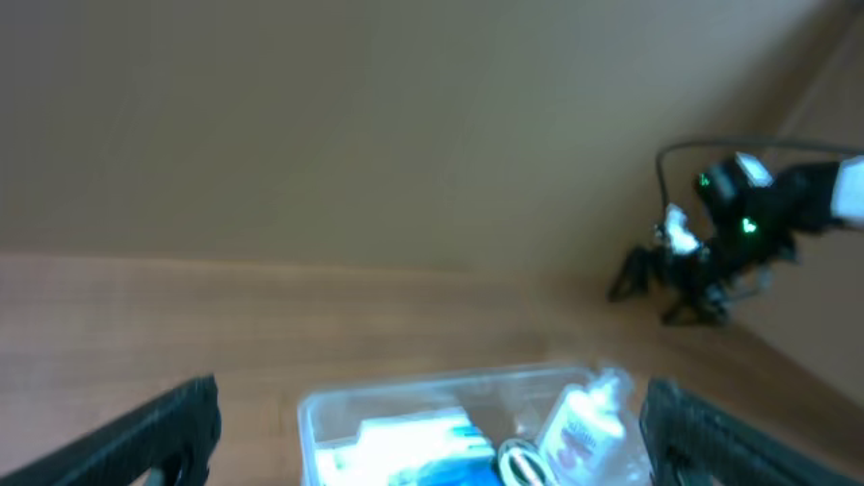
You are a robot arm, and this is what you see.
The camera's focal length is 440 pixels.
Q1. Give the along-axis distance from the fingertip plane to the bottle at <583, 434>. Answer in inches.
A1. 8.5

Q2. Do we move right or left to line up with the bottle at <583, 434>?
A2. right

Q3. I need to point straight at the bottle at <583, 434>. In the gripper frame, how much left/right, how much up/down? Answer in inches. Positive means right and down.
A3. (5.6, 10.5)

